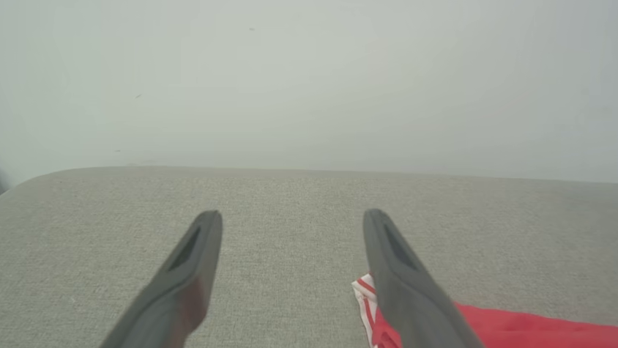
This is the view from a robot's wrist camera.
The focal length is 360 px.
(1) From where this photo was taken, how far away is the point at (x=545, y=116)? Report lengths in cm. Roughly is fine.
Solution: Approx. 66 centimetres.
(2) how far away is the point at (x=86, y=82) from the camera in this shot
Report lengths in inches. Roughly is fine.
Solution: Approx. 25 inches.
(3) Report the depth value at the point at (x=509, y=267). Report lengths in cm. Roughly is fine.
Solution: Approx. 32 centimetres.
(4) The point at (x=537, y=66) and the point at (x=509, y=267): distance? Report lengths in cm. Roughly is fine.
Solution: Approx. 46 centimetres.
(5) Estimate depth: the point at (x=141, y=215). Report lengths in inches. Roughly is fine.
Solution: Approx. 15 inches.
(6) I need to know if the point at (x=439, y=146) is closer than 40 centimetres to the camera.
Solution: No.
